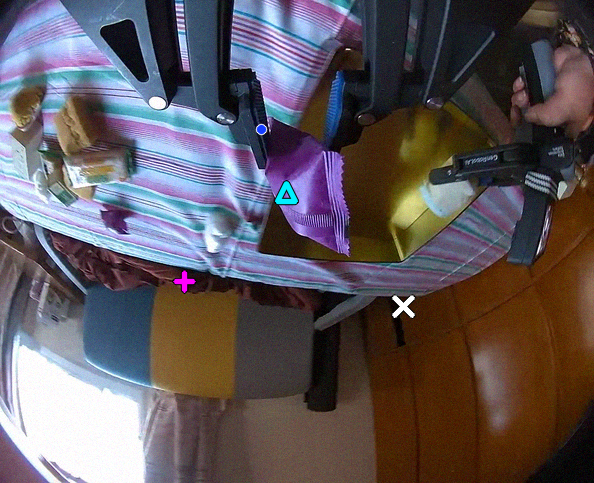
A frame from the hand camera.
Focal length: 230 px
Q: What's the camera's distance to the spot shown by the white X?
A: Close to 1.127 m.
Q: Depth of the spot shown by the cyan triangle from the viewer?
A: It's about 0.099 m away.
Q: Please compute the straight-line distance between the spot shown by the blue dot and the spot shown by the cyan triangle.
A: roughly 0.029 m
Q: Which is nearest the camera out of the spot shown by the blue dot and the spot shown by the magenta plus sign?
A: The spot shown by the blue dot is nearer the lens.
